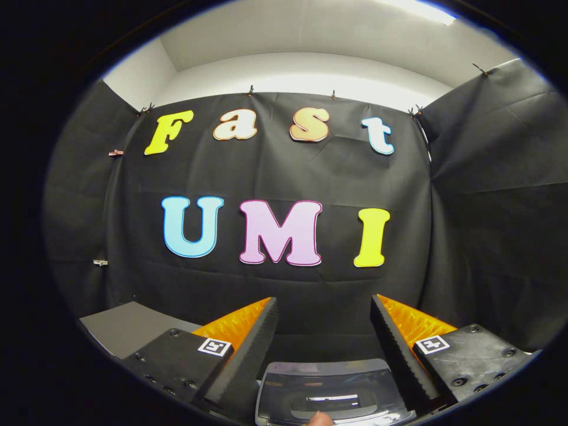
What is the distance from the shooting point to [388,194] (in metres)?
0.844

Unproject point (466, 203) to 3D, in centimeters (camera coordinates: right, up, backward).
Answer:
(78.8, 6.4, -57.0)

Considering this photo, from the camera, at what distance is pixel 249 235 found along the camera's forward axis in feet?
2.766

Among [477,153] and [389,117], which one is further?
[389,117]

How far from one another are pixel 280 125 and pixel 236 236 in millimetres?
674

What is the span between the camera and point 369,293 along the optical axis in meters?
0.761

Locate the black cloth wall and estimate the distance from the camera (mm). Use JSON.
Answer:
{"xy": [475, 196], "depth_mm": 517}

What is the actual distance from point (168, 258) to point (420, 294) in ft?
4.274

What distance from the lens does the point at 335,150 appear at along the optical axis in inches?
35.41

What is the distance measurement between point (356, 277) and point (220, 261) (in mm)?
623

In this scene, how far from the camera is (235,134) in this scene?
918mm

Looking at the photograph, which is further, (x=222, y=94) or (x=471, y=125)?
(x=222, y=94)

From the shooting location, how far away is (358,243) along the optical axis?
810 mm

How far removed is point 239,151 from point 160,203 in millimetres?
508

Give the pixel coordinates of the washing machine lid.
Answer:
(330, 390)

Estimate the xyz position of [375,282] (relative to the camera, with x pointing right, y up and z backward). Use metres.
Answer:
(0.411, -0.373, -0.771)

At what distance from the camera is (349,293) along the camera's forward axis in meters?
0.769

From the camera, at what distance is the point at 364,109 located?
3.104 feet
